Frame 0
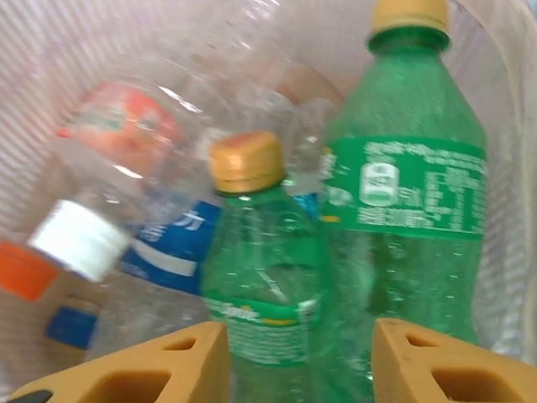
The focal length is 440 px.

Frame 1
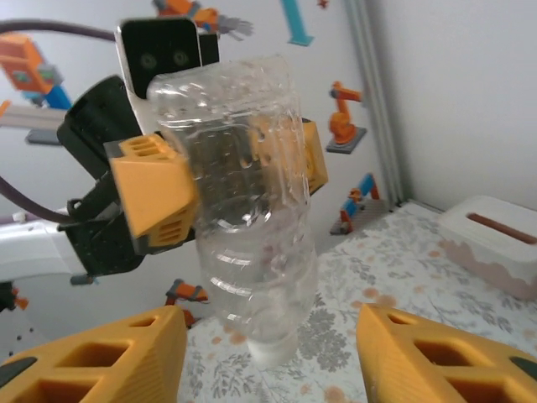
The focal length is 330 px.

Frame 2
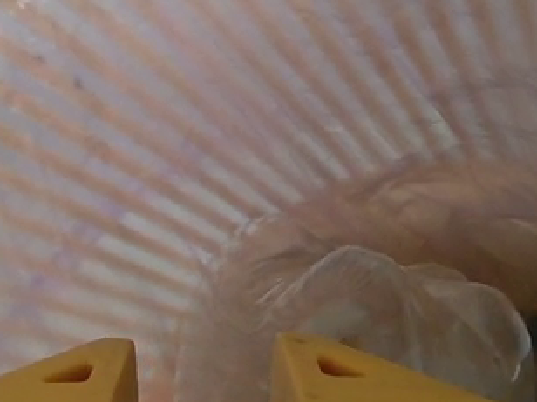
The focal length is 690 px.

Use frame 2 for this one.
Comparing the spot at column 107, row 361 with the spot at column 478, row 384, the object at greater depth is the spot at column 478, row 384.
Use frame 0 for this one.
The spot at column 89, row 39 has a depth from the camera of 23.7 cm.
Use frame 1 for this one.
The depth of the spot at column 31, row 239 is 29.6 cm.
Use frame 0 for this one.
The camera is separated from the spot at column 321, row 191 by 16.8 cm.
